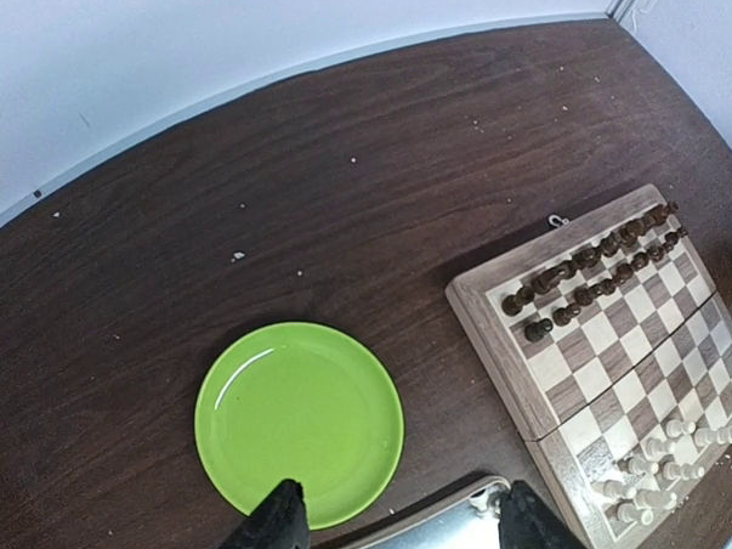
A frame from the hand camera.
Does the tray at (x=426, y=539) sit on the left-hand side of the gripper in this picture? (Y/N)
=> N
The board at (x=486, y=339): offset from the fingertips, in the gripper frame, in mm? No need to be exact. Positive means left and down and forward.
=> [-63, 74, 201]
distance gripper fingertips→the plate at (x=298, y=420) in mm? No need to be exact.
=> 209
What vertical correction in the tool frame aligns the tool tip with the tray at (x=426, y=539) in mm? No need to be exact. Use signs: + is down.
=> 197
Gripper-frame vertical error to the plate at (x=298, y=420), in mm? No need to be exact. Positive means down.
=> 117
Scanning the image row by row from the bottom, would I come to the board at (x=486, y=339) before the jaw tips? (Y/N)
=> N
